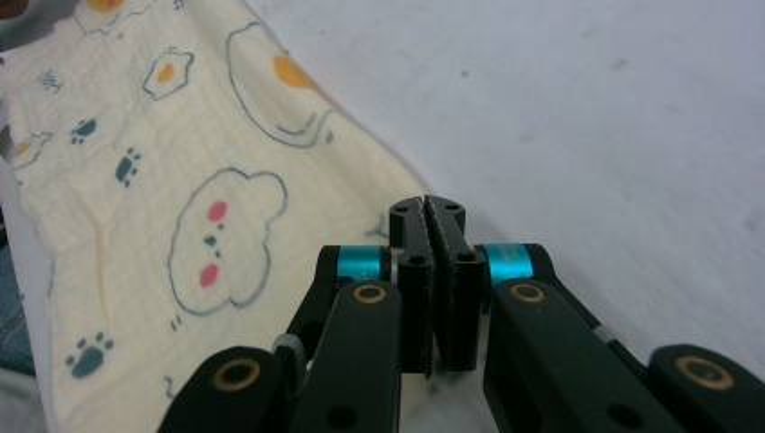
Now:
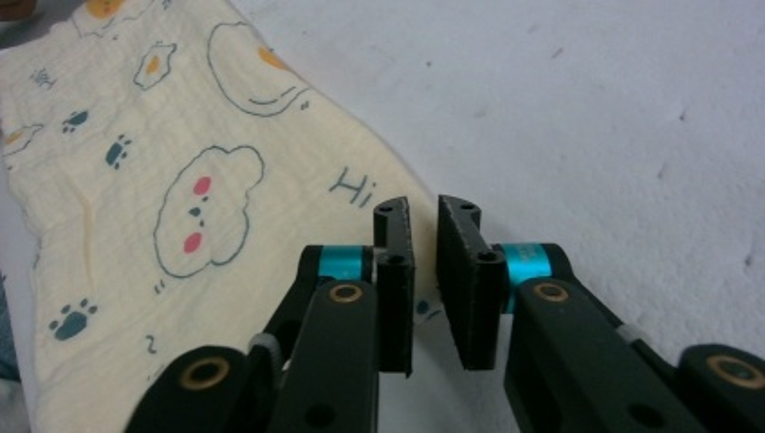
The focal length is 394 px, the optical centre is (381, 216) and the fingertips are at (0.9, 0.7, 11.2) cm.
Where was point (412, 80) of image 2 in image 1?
[445, 93]
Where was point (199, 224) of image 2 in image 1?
[215, 255]
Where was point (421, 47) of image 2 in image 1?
[455, 53]
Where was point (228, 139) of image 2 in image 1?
[248, 163]
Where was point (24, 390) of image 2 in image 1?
[46, 427]
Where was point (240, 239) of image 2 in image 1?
[261, 276]
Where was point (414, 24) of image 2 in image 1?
[446, 25]
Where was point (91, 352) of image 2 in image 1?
[108, 393]
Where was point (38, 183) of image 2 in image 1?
[49, 201]
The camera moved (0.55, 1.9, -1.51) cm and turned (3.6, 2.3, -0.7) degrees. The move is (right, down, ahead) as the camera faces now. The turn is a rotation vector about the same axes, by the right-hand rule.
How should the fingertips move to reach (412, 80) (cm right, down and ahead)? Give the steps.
In image 1: (445, 93)
Lens distortion: small
Corrected for the turn = (445, 93) rotated by (-3.6, -2.3, 0.7) degrees = (429, 121)
Disparity in y = 121 - 80 = 41 px
Pixels from centre = 121 - 216 = -95 px
Depth = (focal length * move down - pixels from centre * move ahead) / disparity = (394 * 1.9 - (-95) * (-1.51)) / 41 = (748.6 - 143.45) / 41 = 605.15 / 41 = 14.8 cm
Right of the camera = (x - centre x) * depth / focal length = (412 - 381) * 14.8 / 394 = 1.2 cm
Down from the camera = (y - centre y) * depth / focal length = (80 - 216) * 14.8 / 394 = -5.1 cm
From the fingertips = (right, down, depth) - fingertips = (1.2, -5.1, 14.8) - (0.9, 0.7, 11.2) = (0.3, -5.8, 3.6) cm
Between the fingers? no
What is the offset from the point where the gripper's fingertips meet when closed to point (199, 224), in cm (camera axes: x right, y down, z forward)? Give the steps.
In image 1: (215, 255)
Lens distortion: small
Corrected for the turn = (215, 255) rotated by (-3.6, -2.3, 0.7) degrees = (194, 279)
Disparity in y = 279 - 224 = 55 px
Pixels from centre = 279 - 216 = 63 px
Depth = (focal length * move down - pixels from centre * move ahead) / disparity = (394 * 1.9 - 63 * (-1.51)) / 55 = (748.6 - (-95.13)) / 55 = 843.73 / 55 = 15.3 cm
Right of the camera = (x - centre x) * depth / focal length = (199 - 381) * 15.3 / 394 = -7.1 cm
Down from the camera = (y - centre y) * depth / focal length = (224 - 216) * 15.3 / 394 = 0.3 cm
From the fingertips = (right, down, depth) - fingertips = (-7.1, 0.3, 15.3) - (0.9, 0.7, 11.2) = (-8.0, -0.4, 4.1) cm
Between the fingers? no
